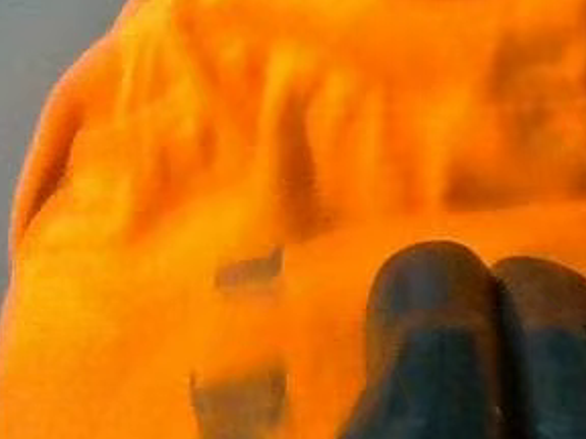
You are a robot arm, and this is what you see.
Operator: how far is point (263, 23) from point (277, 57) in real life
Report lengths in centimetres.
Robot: 1.0 centimetres.
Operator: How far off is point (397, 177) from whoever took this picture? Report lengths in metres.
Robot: 0.149 metres.
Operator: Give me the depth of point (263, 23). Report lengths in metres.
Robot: 0.192 metres.
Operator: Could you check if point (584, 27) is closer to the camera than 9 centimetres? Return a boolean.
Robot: False
